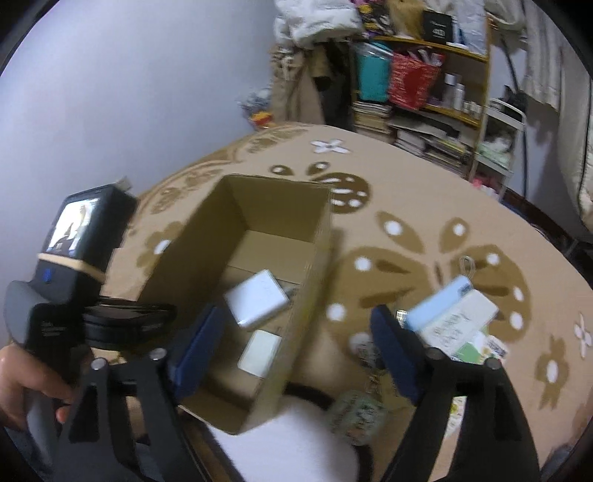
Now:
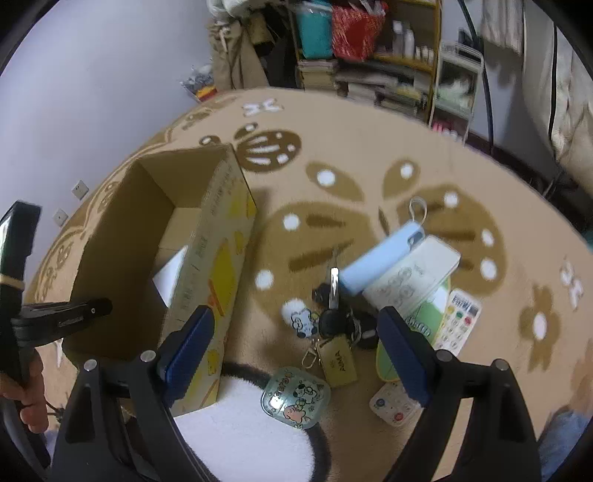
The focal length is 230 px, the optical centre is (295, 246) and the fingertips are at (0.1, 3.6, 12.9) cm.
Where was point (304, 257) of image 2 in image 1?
[372, 297]
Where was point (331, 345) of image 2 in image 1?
[389, 375]
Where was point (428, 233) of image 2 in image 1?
[474, 287]
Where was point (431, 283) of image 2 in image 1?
[474, 328]
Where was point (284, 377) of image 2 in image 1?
[352, 399]
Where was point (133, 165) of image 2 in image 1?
[221, 181]
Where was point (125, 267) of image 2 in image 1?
[196, 278]
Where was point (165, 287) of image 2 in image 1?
[239, 306]
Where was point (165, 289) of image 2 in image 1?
[239, 308]
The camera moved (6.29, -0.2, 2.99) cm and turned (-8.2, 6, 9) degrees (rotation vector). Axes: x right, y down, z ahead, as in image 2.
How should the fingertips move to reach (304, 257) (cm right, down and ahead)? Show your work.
Match in image 1: (372, 297)
Lens distortion: too large to triangulate
Depth by eye: about 25.0 cm
Right of the camera = (x - centre x) * depth / focal length = (304 - 295) * 25.0 / 230 = 1.0 cm
Down from the camera = (y - centre y) * depth / focal length = (257 - 246) * 25.0 / 230 = 1.2 cm
Offset = (right, down, depth) - fingertips = (1.0, 1.2, 25.0) - (0.1, 3.6, 12.9) = (0.9, -2.4, 12.1) cm
Would closing now pinch that exact spot? no
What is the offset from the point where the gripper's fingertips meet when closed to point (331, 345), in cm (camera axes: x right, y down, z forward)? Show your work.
Match in image 1: (389, 375)
Lens distortion: too large to triangulate
Depth by eye: about 19.8 cm
Right of the camera: about 3.4 cm
Down from the camera: about 9.3 cm
Offset = (right, down, depth) - fingertips = (3.4, 9.3, 19.8) - (0.1, 3.6, 12.9) = (3.3, 5.7, 6.9) cm
Would closing now pinch that exact spot? no
